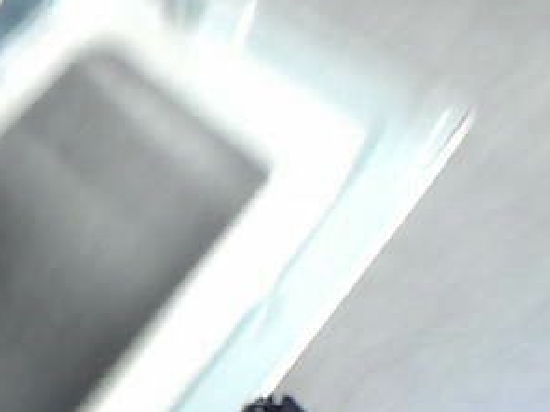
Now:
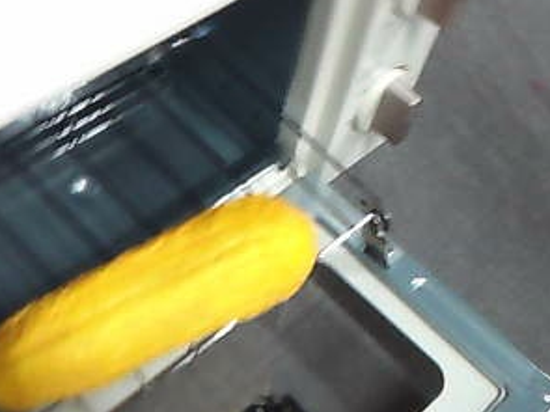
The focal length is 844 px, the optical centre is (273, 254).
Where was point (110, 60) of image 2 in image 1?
out of view
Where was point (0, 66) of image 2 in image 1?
out of view
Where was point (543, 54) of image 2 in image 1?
out of view
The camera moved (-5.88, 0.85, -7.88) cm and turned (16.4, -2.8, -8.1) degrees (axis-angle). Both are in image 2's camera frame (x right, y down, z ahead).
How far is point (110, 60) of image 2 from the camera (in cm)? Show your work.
Match in image 1: out of view, so can't triangulate
Estimated depth: about 23.3 cm
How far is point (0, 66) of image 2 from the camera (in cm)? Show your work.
Match in image 1: out of view, so can't triangulate
Estimated depth: about 22.2 cm
